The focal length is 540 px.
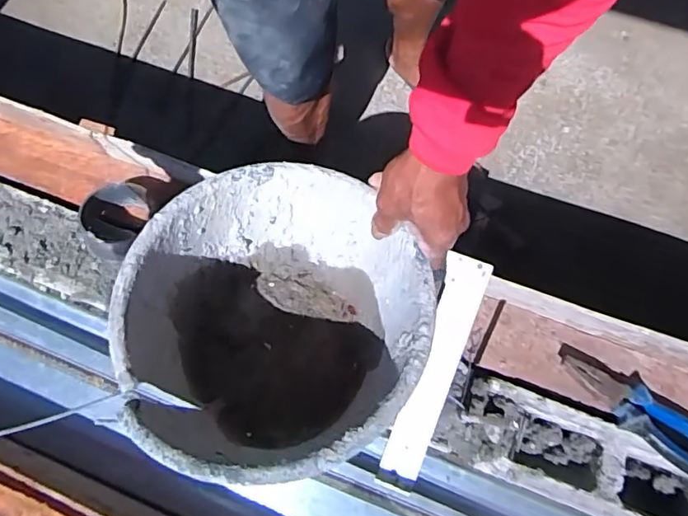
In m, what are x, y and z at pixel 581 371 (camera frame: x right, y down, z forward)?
(0.255, 0.119, 0.617)

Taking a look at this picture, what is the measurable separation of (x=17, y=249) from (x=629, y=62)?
1.219 meters

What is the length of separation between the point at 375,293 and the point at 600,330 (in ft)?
0.876

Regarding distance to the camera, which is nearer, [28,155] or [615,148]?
[28,155]

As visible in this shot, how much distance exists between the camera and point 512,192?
3.662 feet

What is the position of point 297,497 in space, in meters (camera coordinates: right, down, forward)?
(-0.051, 0.250, 0.601)

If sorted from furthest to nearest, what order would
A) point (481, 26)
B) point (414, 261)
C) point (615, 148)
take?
point (615, 148)
point (414, 261)
point (481, 26)

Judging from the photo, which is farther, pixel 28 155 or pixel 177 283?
pixel 28 155

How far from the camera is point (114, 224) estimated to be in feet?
2.125

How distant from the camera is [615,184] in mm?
1127

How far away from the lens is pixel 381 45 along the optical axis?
1.146 meters

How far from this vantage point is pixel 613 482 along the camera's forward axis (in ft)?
1.943

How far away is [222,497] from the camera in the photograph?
605mm

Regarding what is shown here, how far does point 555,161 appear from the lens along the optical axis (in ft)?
3.716

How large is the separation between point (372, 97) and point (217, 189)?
2.461 ft

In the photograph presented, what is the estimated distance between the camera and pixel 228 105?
3.721ft

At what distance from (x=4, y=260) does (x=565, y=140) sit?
3.435ft

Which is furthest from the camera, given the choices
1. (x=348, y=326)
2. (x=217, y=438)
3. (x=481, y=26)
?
(x=348, y=326)

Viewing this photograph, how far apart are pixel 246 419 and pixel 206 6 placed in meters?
1.006

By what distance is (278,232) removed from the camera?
571 millimetres

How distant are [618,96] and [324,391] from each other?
3.210ft

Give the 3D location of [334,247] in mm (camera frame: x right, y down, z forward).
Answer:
(-12, -13, 575)
